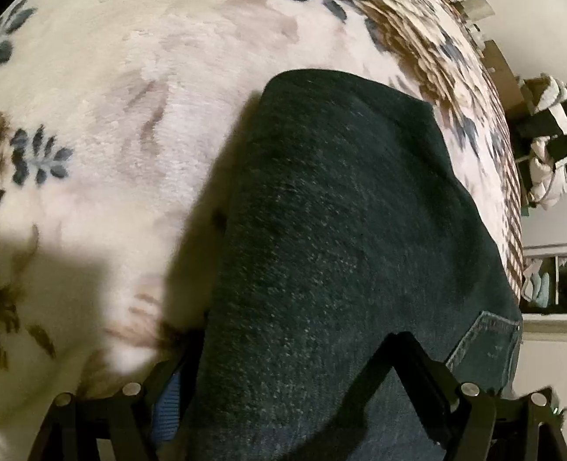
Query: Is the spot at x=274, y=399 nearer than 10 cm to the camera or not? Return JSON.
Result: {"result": true}
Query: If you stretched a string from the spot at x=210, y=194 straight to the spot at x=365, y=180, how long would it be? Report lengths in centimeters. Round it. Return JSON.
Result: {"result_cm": 6}
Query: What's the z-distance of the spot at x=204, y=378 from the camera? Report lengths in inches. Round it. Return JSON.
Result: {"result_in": 3}
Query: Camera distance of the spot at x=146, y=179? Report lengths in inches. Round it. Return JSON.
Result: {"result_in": 4}
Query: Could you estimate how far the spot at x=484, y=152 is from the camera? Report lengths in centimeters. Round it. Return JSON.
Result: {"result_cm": 24}
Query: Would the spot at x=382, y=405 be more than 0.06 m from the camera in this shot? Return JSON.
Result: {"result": true}
